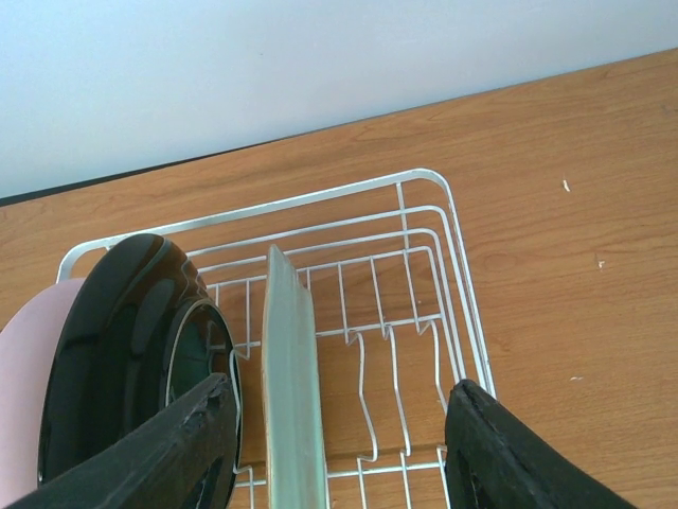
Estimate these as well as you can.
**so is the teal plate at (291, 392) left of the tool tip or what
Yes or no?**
Yes.

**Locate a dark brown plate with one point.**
(117, 339)

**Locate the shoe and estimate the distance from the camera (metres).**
No shoe in this image.

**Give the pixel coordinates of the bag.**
No bag in this image.

